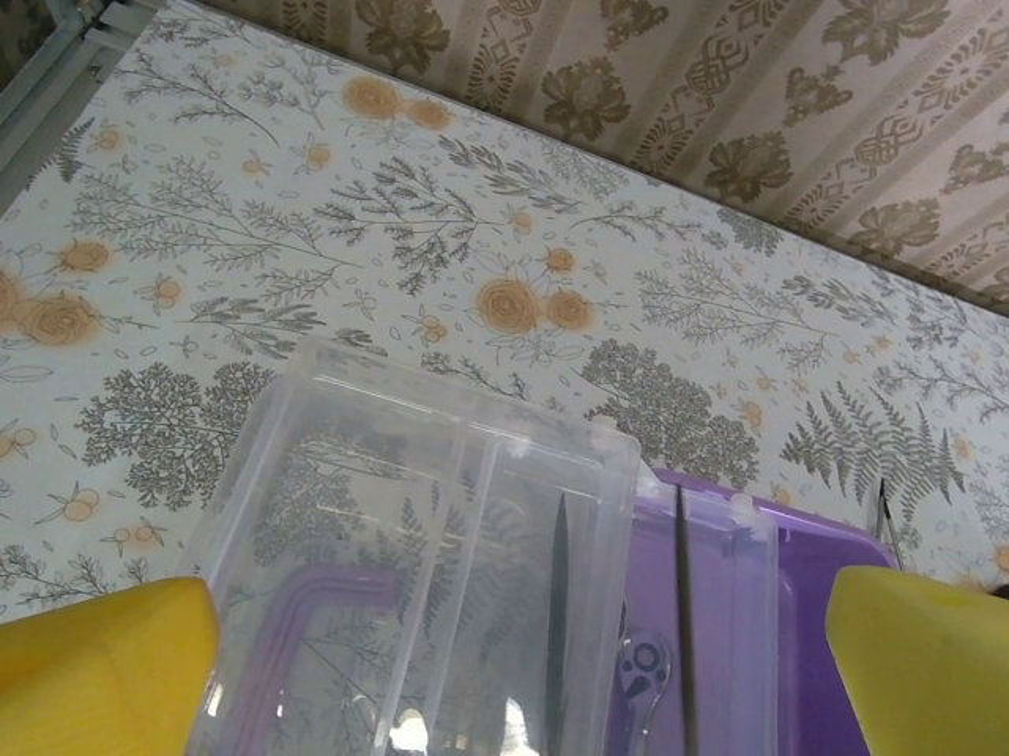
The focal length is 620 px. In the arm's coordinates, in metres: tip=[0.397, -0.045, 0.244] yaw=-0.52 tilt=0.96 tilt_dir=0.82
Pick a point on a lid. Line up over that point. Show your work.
Lid: pixel (372, 544)
Spot straight below the gripper: (371, 662)
Gap right in the picture: about -0.004 m
Gap up in the picture: about 0.054 m
Picture right, in the arm's axes = (cos(yaw), sin(yaw)) = (cos(-0.52), sin(-0.52)) = (0.868, -0.497)
Picture up, in the arm's axes = (-sin(yaw), cos(yaw)) = (0.497, 0.868)
Move = gap right * picture right + gap up * picture up = -0.004 * (0.868, -0.497) + 0.054 * (0.497, 0.868) = (0.023, 0.049) m
Target = tip + move = (0.397, -0.045) + (0.023, 0.049) = (0.420, 0.004) m
Distance to move = sqrt(0.023^2 + 0.049^2) = 0.054 m
Lined up to begin with (within 0.02 m)? 0.054 >= 0.02, so no
